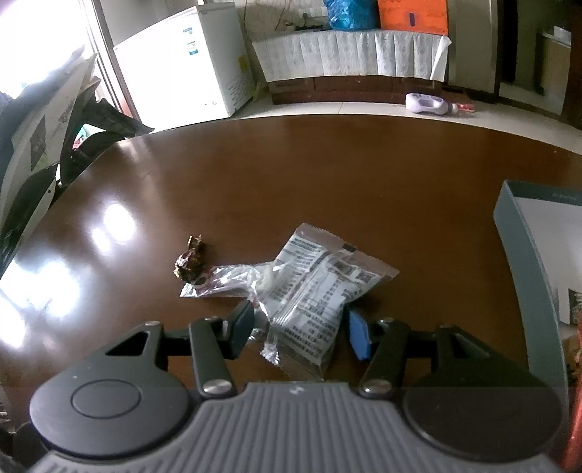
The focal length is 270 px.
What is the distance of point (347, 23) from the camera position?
1257mm

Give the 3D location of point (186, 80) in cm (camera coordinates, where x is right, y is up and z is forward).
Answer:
(-78.1, 115.2, 159.7)

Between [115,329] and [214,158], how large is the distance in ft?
0.855

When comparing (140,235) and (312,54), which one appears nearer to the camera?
(140,235)

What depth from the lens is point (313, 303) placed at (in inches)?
5.40

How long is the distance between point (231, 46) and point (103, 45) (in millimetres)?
1144

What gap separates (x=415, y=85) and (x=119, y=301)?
1876 mm

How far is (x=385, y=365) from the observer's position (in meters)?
0.068

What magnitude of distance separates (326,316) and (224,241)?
14.5 centimetres

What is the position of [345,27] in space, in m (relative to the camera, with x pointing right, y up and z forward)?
(0.309, 1.327, 1.287)

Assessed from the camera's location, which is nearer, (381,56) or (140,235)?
(140,235)

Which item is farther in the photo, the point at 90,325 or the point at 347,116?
the point at 347,116

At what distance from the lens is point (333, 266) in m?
0.146

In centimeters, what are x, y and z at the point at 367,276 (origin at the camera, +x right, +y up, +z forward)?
(3.8, -1.9, 13.9)

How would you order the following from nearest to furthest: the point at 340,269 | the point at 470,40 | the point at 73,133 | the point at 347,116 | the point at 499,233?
the point at 340,269
the point at 499,233
the point at 347,116
the point at 73,133
the point at 470,40

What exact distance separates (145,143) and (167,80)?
1.623 m

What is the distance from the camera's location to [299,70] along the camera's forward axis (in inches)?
62.80

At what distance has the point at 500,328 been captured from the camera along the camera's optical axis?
0.464ft

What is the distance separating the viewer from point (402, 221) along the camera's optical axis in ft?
0.730

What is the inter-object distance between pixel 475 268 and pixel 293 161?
23.0cm

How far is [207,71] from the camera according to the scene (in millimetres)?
1513

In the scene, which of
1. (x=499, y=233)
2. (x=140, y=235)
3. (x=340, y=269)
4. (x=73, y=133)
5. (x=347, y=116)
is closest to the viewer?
(x=340, y=269)

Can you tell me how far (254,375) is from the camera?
14.6 cm
